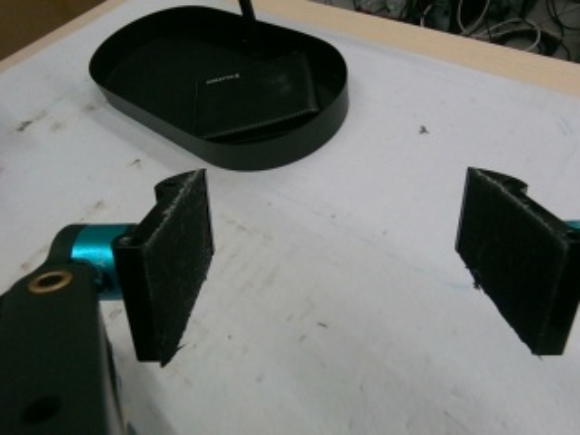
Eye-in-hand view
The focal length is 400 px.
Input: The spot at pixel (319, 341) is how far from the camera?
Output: It's roughly 22.4 centimeters from the lens.
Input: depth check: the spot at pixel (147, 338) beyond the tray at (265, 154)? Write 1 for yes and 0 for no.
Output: 0
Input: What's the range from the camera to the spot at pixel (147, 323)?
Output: Roughly 7.6 centimeters.
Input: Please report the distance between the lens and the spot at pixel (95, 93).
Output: That's 43.5 centimeters.
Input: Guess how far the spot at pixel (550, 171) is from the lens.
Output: About 26.3 centimeters from the camera.
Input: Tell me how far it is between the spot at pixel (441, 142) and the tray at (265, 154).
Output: They're about 13.5 centimeters apart.
